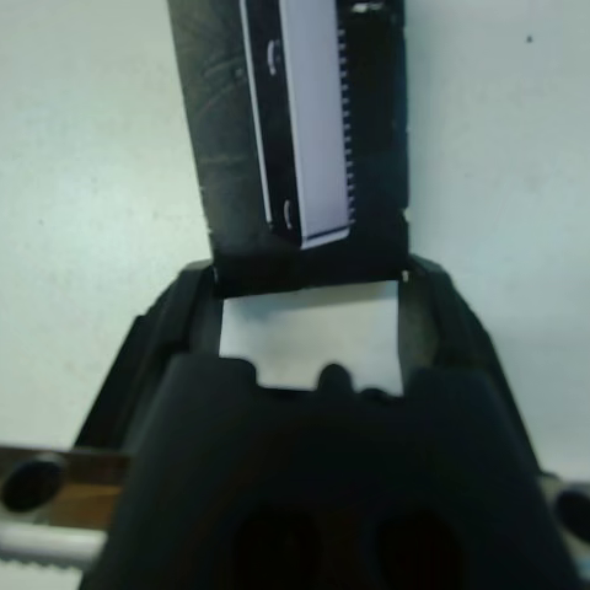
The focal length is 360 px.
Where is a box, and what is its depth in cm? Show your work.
Pixel: (295, 82)
Endpoints: (193, 148), (406, 142)
Span in pixels = sqrt((406 - 193)**2 + (148 - 142)**2) = 213 px
Actual span ~ 5.9 cm
Distance = focal length * actual span / span in pixels = 360 * 5.9 / 213 = 10.0 cm
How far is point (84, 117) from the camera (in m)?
0.13
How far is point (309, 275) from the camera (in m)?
0.11
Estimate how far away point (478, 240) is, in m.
0.13
